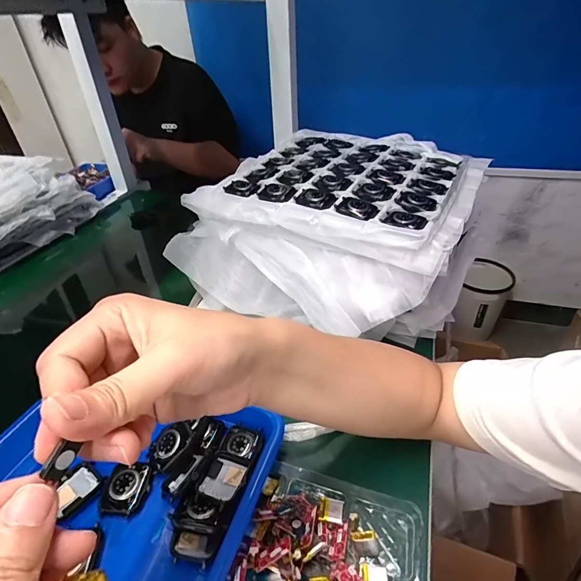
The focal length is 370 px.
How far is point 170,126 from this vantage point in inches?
40.52

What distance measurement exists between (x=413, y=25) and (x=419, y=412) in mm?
414

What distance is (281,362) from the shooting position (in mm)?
220

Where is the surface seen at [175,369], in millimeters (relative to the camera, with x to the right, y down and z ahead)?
(-49, 34, 157)

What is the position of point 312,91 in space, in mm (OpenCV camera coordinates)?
(44, -409, 761)

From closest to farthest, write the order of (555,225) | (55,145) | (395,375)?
(395,375)
(555,225)
(55,145)

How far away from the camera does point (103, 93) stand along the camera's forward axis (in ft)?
2.564

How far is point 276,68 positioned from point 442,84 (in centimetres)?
27.8

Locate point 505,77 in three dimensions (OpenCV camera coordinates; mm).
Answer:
(305, -302, 524)

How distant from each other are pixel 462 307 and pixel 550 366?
977 mm

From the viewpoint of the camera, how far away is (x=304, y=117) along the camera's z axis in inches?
33.76

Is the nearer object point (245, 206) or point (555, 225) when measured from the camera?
point (245, 206)

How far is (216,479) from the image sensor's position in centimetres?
31.1

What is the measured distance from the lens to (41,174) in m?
0.726

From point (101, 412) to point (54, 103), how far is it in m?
1.743

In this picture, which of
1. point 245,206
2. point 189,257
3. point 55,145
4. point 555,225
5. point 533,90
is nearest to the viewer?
point 245,206

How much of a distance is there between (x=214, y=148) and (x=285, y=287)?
627 millimetres

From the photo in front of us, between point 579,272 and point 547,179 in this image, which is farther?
point 579,272

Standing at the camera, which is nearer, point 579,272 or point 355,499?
point 355,499

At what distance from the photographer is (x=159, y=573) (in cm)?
26.9

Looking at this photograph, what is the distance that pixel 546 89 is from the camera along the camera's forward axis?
557mm

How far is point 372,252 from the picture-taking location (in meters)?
0.401

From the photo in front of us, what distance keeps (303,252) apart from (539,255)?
3.456 ft
